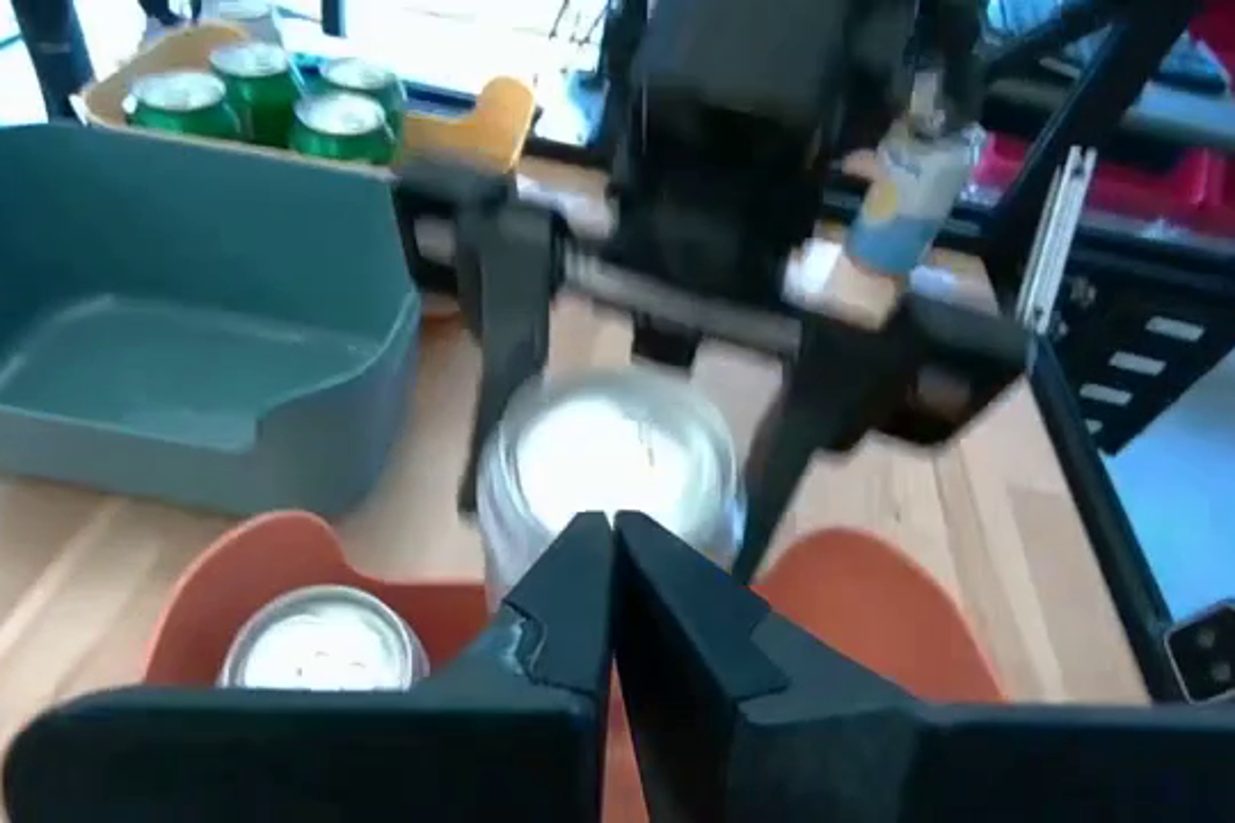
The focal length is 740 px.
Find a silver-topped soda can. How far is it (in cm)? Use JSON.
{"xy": [325, 641], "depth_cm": 22.7}
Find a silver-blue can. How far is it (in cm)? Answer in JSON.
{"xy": [927, 163], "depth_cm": 58.2}
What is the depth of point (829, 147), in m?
0.179
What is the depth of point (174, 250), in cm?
46.9
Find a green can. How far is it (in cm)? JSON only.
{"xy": [179, 99], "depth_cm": 45.5}
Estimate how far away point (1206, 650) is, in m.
0.362
